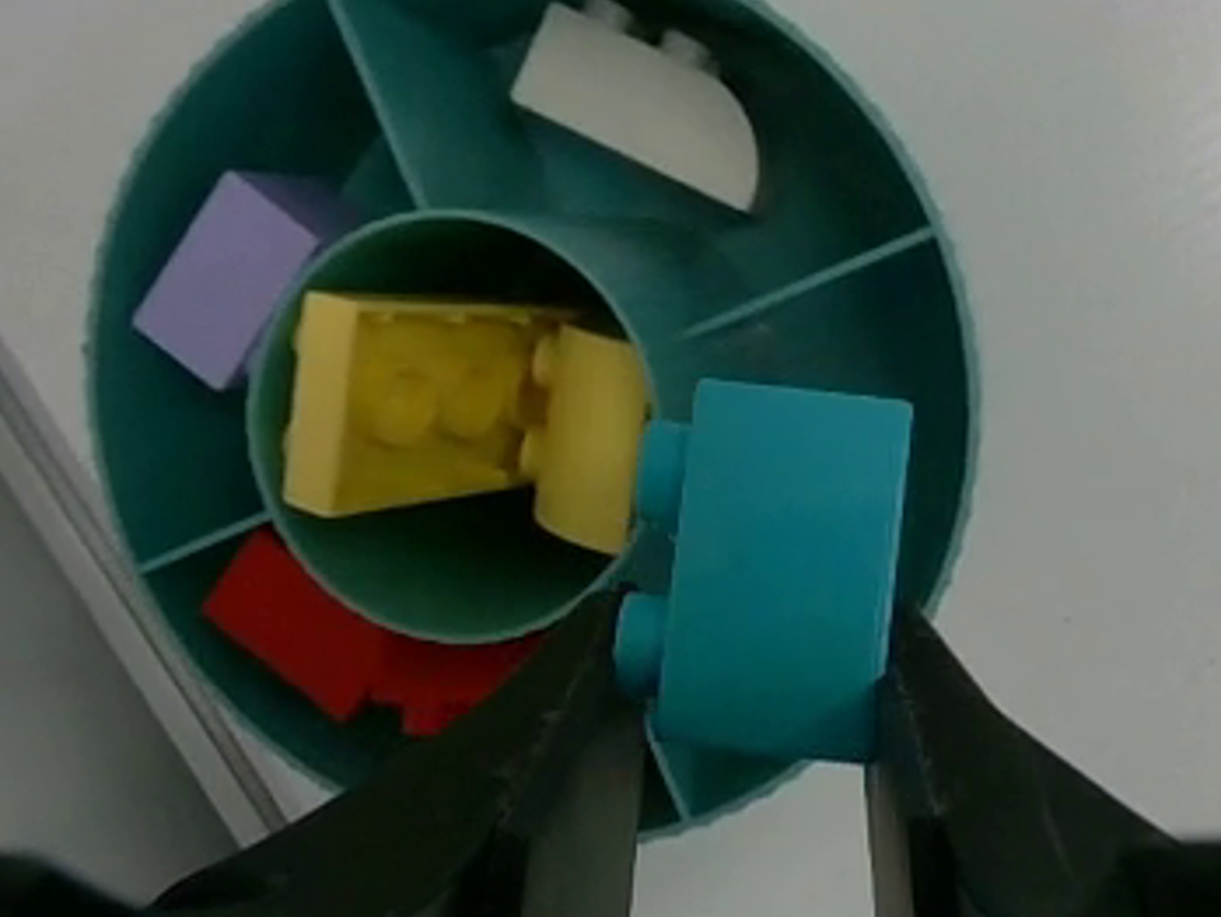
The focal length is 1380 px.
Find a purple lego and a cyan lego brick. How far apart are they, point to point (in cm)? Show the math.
Purple lego: at (257, 232), depth ≈ 22.4 cm
Cyan lego brick: at (778, 495), depth ≈ 12.8 cm
Offset across the image ≈ 9.7 cm
Depth offset = 22.4 − 12.8 = 9.6 cm
Straight-line distance = √(offset across the image² + depth offset²) = √(9.7² + 9.6²) = 13.6 cm
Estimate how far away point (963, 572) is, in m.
0.306
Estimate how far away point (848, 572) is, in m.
0.127
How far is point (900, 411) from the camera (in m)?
0.128
